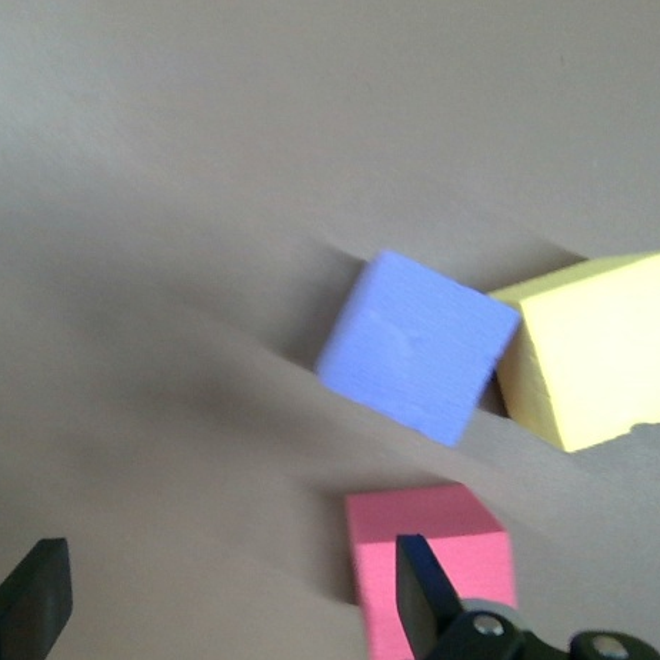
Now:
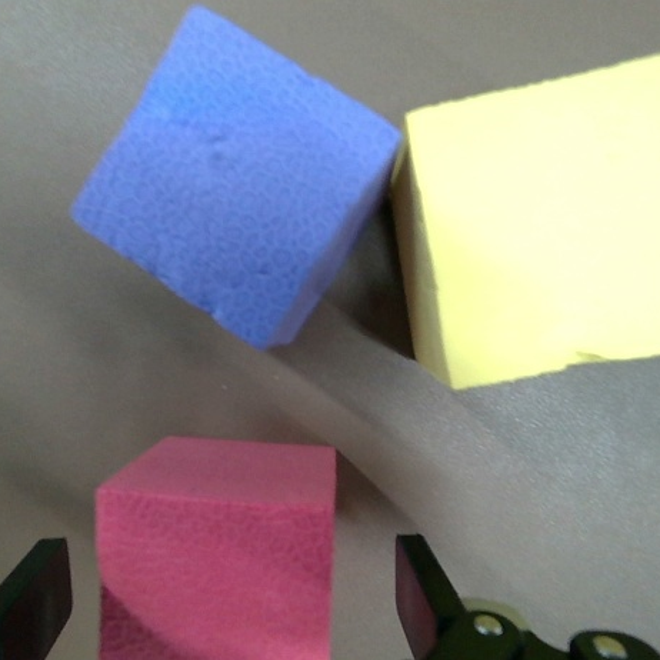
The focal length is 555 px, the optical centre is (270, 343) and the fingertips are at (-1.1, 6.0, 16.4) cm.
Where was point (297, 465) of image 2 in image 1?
[459, 505]
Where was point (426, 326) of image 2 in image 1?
[535, 413]
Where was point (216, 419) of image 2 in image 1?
[369, 473]
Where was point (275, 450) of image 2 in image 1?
[431, 495]
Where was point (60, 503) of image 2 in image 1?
[272, 554]
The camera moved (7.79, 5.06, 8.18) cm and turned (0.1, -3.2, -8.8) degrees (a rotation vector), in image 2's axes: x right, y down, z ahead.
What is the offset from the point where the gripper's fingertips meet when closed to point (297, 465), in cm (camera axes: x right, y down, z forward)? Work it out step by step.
In image 1: (459, 505)
Lens distortion: small
With the camera's turn undone = (459, 505) rotated by (-0.1, 3.2, 8.8) degrees = (466, 539)
Shift in x = 466 - 297 = 169 px
Pixels from centre = 466 - 270 = 196 px
Depth = (focal length · move right - pixels from centre · move ahead) / shift = (555 · 7.79 - 196 · 8.18) / 169 = (4323.45 - 1603.28) / 169 = 2720.17 / 169 = 16.1 cm
Right of the camera = (x - centre x) · depth / focal length = (297 - 270) · 16.1 / 555 = 0.8 cm
Down from the camera = (y - centre y) · depth / focal length = (465 - 343) · 16.1 / 555 = 3.5 cm
Offset = (right, down, depth) - fingertips = (0.8, 3.5, 16.1) - (-1.1, 6.0, 16.4) = (1.9, -2.5, -0.3) cm
Between the fingers? no
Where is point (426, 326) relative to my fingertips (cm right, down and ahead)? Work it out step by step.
In image 1: (535, 413)
Lens distortion: small
With the camera's turn undone = (535, 413) rotated by (-0.1, 3.2, 8.8) degrees = (560, 459)
Shift in x = 560 - 426 = 134 px
Pixels from centre = 560 - 270 = 290 px
Depth = (focal length · move right - pixels from centre · move ahead) / shift = (555 · 7.79 - 290 · 8.18) / 134 = (4323.45 - 2372.2) / 134 = 1951.25 / 134 = 14.6 cm
Right of the camera = (x - centre x) · depth / focal length = (426 - 270) · 14.6 / 555 = 4.1 cm
Down from the camera = (y - centre y) · depth / focal length = (326 - 343) · 14.6 / 555 = -0.4 cm
Offset = (right, down, depth) - fingertips = (4.1, -0.4, 14.6) - (-1.1, 6.0, 16.4) = (5.2, -6.4, -1.8) cm
Between the fingers? no
